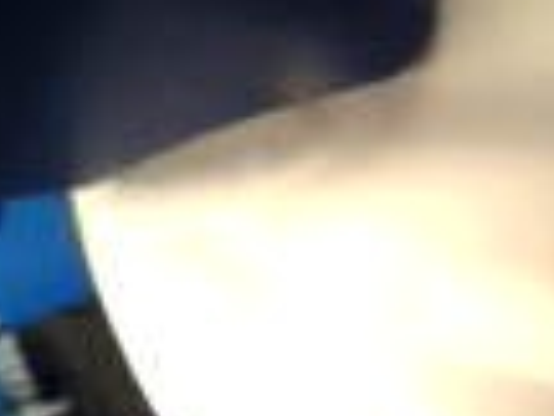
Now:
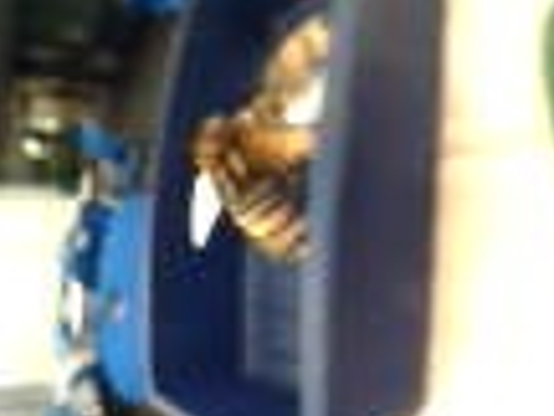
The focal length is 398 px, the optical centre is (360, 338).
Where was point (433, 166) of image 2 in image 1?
out of view
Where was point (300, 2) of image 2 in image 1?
out of view
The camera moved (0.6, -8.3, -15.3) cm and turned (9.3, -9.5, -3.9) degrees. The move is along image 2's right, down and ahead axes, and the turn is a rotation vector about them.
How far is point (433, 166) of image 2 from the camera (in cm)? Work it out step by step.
Same point in image 1: out of view, so can't triangulate
Depth by eye ≈ 21.7 cm
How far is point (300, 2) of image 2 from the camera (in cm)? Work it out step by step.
Same point in image 1: out of view, so can't triangulate
Depth by eye ≈ 28.9 cm
